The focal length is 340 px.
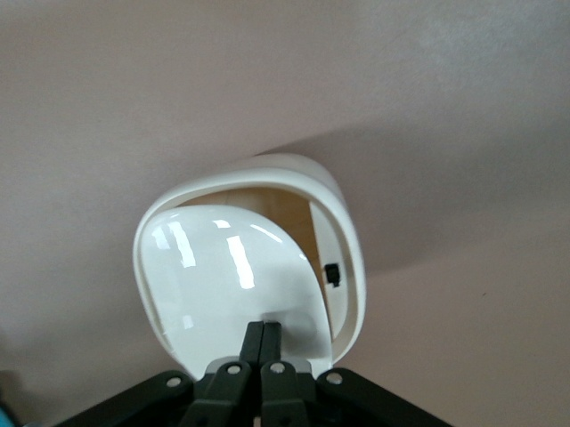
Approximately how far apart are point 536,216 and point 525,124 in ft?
0.262

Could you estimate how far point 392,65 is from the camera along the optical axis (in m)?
0.271

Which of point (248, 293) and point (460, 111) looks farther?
point (460, 111)

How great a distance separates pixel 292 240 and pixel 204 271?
5.0 centimetres

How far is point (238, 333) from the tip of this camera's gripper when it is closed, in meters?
0.037

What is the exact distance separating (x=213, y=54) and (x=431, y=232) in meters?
0.242

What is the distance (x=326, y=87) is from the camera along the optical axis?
28.1 centimetres

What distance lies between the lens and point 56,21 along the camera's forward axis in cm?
28.6

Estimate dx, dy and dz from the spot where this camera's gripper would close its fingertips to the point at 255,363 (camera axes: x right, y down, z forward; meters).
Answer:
(-0.002, -0.003, -0.039)

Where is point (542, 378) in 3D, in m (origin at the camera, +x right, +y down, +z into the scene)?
(0.251, 0.163, 0.336)

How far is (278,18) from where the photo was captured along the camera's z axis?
0.885 ft

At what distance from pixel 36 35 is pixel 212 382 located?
339 mm

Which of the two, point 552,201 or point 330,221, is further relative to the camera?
point 552,201

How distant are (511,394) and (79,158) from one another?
0.485 metres

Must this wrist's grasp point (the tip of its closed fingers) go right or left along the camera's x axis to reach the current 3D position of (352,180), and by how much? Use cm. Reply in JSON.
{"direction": "right", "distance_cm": 6.5}

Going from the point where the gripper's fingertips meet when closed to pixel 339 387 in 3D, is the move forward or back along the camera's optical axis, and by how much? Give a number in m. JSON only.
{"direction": "back", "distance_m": 0.058}

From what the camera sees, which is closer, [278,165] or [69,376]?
[278,165]

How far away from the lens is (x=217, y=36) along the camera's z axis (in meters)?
0.277

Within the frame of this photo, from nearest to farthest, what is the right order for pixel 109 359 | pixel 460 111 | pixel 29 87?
pixel 460 111 < pixel 29 87 < pixel 109 359

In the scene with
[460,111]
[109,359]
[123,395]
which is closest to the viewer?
[123,395]

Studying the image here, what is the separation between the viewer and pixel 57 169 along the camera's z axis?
0.325 meters

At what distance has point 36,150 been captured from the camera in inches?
12.68

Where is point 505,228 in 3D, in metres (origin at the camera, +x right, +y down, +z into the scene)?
(0.190, 0.012, 0.299)

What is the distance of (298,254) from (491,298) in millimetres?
249

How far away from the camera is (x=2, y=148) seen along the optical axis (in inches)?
12.77

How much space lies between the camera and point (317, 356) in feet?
0.596

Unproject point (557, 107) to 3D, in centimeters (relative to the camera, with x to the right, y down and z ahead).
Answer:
(21.2, -8.4, 26.7)
